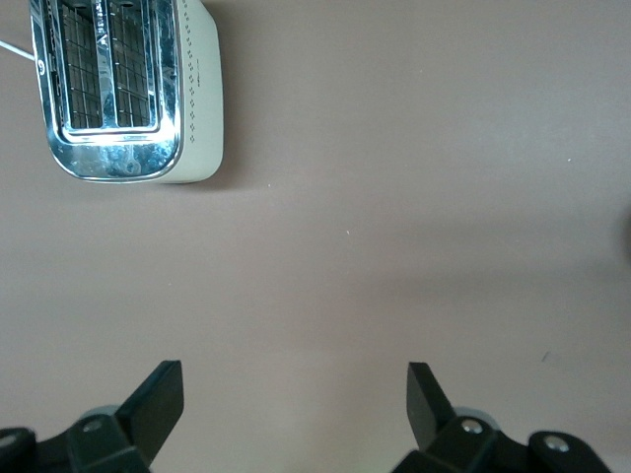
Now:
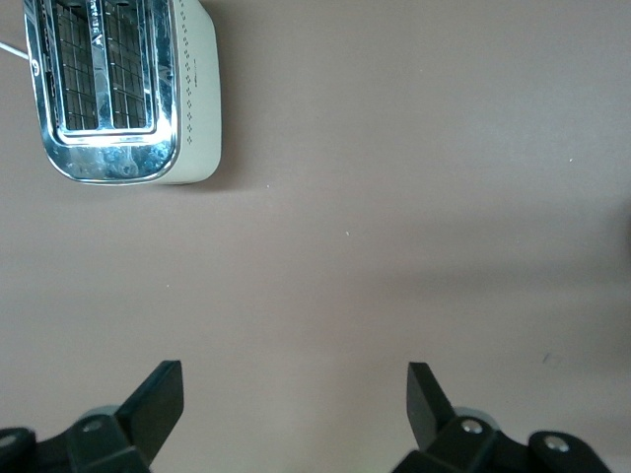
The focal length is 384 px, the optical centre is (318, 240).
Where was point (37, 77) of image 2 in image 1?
[43, 77]
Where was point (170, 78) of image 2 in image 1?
[173, 77]
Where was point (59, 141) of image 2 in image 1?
[64, 139]
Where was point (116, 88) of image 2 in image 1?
[120, 87]
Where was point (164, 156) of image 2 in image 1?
[167, 154]
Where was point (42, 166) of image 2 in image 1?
[47, 164]
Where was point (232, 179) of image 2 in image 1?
[233, 179]
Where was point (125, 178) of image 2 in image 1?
[129, 176]
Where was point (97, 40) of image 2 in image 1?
[101, 41]
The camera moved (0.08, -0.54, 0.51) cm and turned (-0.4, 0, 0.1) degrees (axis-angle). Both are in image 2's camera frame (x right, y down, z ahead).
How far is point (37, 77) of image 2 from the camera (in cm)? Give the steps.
Same point in image 1: (43, 77)
Lens distortion: small
Without the rotation = (43, 77) rotated by (0.4, 0, -0.1) degrees = (42, 74)
Disparity in x = 42 - 37 = 5 px, too small to triangulate
Depth by eye: about 39.6 cm
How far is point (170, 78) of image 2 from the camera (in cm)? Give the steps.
Same point in image 1: (173, 77)
Lens distortion: small
Without the rotation = (173, 77) rotated by (0.4, 0, -0.1) degrees = (172, 74)
Disparity in y = 74 - 78 = -4 px, too small to triangulate
Depth by eye: about 38.9 cm
